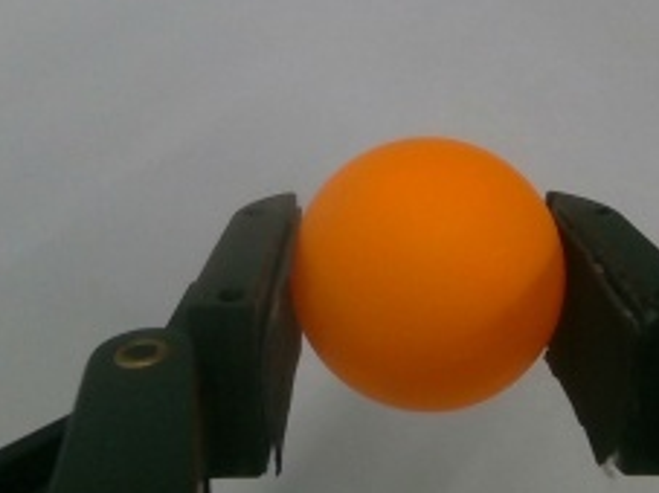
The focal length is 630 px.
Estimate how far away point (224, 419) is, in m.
0.07
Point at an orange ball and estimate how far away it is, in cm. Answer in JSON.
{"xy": [431, 259], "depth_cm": 6.8}
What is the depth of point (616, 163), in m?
0.23
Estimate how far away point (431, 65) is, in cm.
23.2
